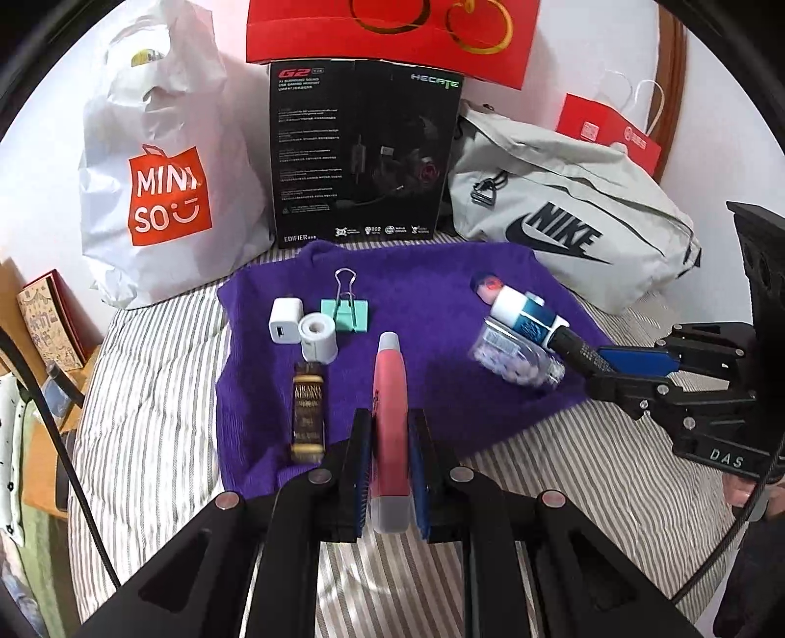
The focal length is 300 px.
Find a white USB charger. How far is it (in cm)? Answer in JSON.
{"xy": [283, 319], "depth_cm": 23.2}
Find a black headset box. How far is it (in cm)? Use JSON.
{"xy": [363, 152], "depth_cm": 28.5}
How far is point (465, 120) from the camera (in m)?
0.292
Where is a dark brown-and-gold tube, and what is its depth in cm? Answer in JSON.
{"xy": [308, 417], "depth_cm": 19.7}
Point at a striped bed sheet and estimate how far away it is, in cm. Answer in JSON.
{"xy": [146, 417], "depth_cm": 18.9}
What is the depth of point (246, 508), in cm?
6.6
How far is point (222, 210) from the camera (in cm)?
23.5
